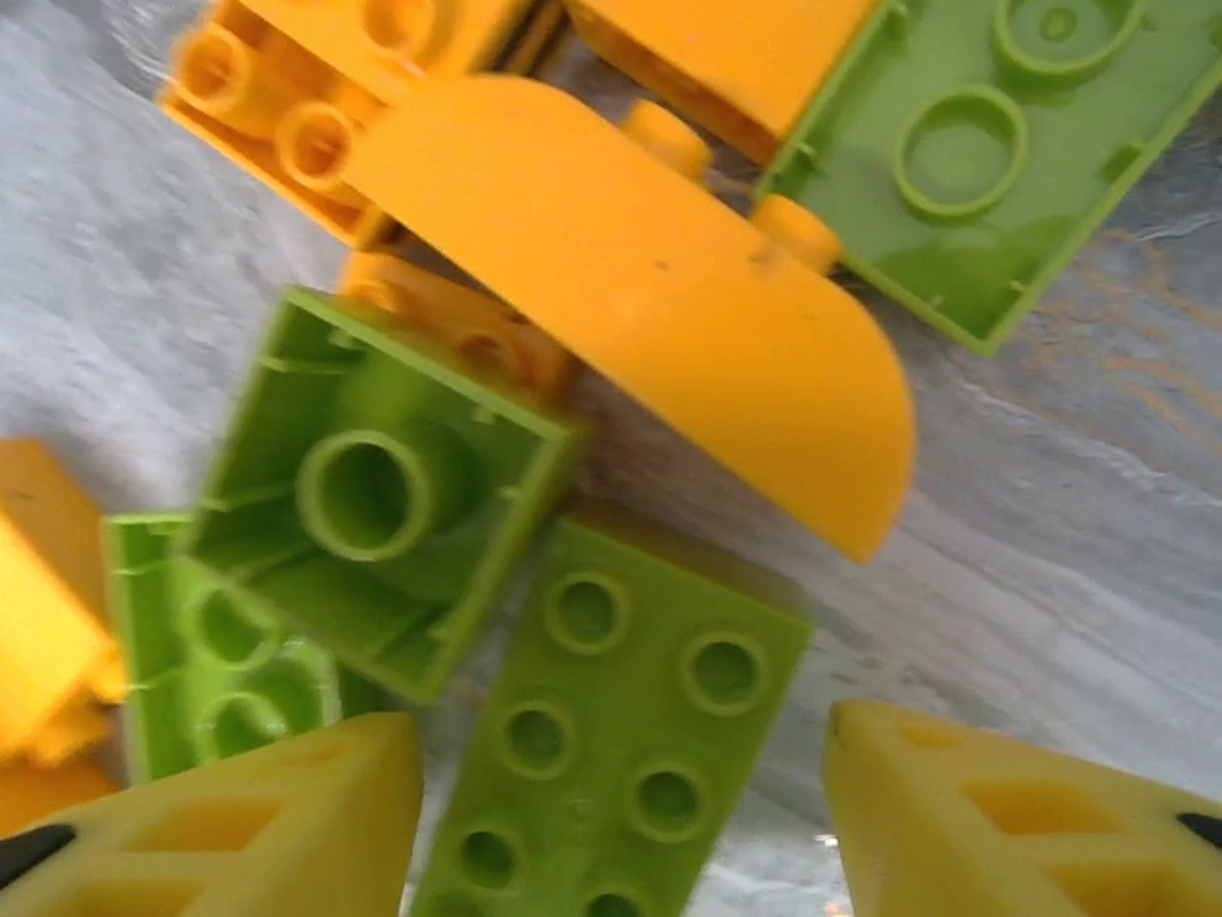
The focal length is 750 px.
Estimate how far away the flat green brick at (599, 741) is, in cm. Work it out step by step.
Actual size ≈ 3.0 cm
Edges: (487, 700), (742, 793)
Size in pixels = √((742 − 487)² + (793 − 700)²) = 271 px
Depth = focal length × actual size / size in pixels = 750 × 3.0 / 271 = 8.3 cm
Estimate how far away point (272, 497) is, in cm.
8.4
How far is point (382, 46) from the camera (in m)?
0.082
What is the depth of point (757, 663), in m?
0.080
